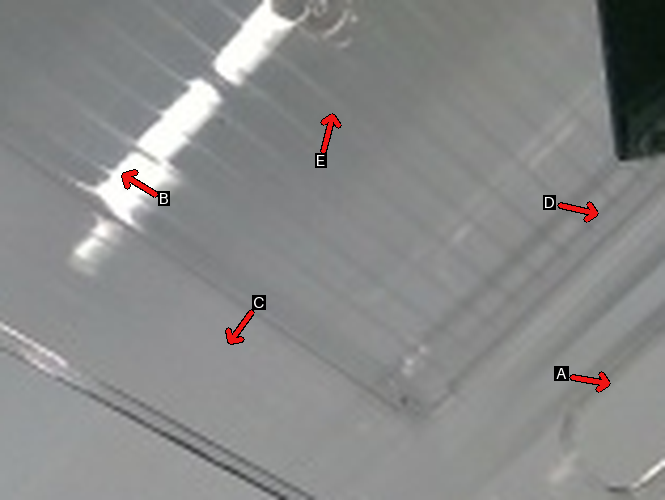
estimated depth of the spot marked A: 33.5 cm.
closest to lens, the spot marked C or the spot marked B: The spot marked B.
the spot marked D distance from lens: 29.5 cm.
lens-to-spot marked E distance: 25.1 cm.
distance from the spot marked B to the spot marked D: 14.7 cm.
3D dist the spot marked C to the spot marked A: 13.8 cm.
